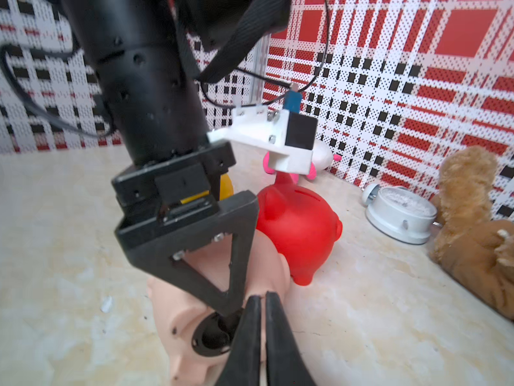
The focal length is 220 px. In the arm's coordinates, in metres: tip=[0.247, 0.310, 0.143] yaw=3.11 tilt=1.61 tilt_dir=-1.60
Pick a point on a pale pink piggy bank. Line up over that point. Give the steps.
Pale pink piggy bank: at (195, 333)
Where the gripper would land: (262, 312)
Gap right in the picture ≈ -0.037 m
Gap up in the picture ≈ 0.033 m (as if seen from straight overhead; perspective puts the point's pixel below the landing spot)
Picture right, in the arm's axes = (cos(yaw), sin(yaw)) = (cos(3.11), sin(3.11)) = (-1.000, 0.032)
Picture up, in the arm's axes = (-sin(yaw), cos(yaw)) = (-0.032, -1.000)
Move = gap right × picture right + gap up × picture up = -0.037 × (-1.000, 0.032) + 0.033 × (-0.032, -1.000) = (0.036, -0.034) m
New position = tip + move = (0.247, 0.310) + (0.036, -0.034) = (0.283, 0.276) m
Distance to move = √(0.036² + (-0.034)²) = 0.050 m
Already lined up (within 0.02 m)? 0.050 ≥ 0.02, so no
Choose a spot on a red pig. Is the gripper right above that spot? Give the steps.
Red pig: at (298, 220)
Where the gripper would land: (262, 312)
Gap right in the picture ≈ 0.044 m
Gap up in the picture ≈ 0.132 m
Picture right, in the arm's axes = (cos(yaw), sin(yaw)) = (cos(3.11), sin(3.11)) = (-1.000, 0.032)
Picture up, in the arm's axes = (-sin(yaw), cos(yaw)) = (-0.032, -1.000)
Move = gap right × picture right + gap up × picture up = 0.044 × (-1.000, 0.032) + 0.132 × (-0.032, -1.000) = (-0.048, -0.131) m
New position = tip + move = (0.247, 0.310) + (-0.048, -0.131) = (0.199, 0.179) m
Distance to move = √((-0.048)² + (-0.131)²) = 0.140 m
Lined up (within 0.02 m)? 0.140 ≥ 0.02, so no
